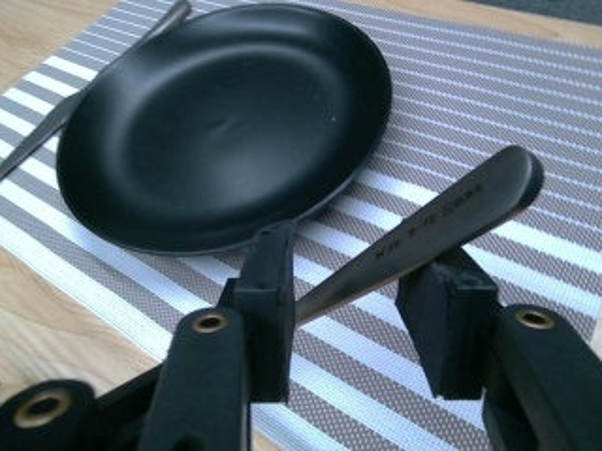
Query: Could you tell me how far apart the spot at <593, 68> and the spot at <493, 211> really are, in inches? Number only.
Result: 10.4
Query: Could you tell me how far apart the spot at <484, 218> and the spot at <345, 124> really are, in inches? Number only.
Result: 7.6
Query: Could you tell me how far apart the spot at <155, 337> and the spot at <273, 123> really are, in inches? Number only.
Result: 5.8
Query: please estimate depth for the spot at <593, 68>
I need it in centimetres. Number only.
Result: 25.3
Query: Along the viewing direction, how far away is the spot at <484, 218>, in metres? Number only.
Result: 0.066
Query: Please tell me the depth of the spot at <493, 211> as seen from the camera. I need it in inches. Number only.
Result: 2.5
